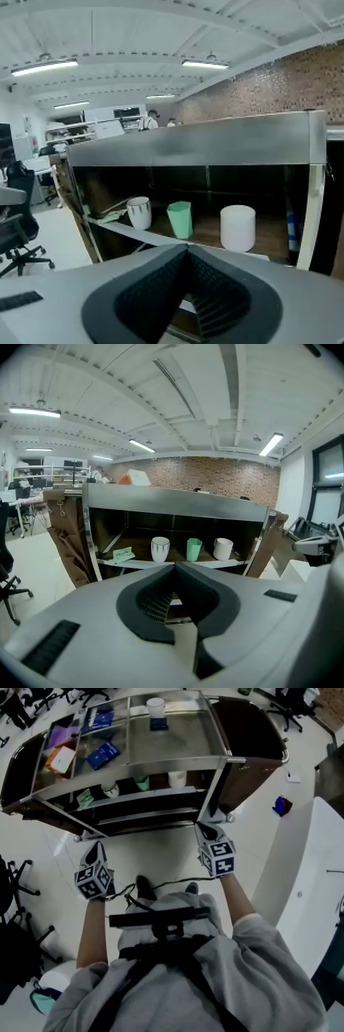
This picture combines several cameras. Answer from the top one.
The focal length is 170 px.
If you measured from the camera, would pixel <147, 207> or pixel <248, 31> be closer?

pixel <147, 207>

If you measured from the camera, would pixel <125, 75> or pixel <279, 28> be closer?

pixel <279, 28>

If you measured from the camera, would pixel <259, 69> or pixel <151, 33> be closer?

pixel <151, 33>

Please estimate how far pixel <147, 207> lies from pixel <125, 75>. (Unit: cm)

498

Report the depth value at pixel <147, 81>. (Unit: cm)

478

